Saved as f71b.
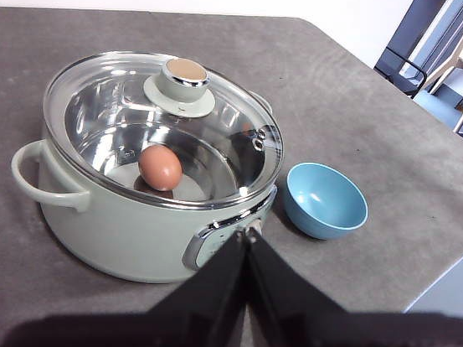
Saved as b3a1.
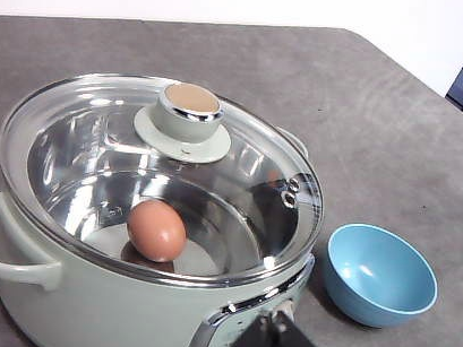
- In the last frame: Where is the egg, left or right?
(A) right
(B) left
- (B)
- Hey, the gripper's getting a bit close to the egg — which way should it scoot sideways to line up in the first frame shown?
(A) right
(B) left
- (B)
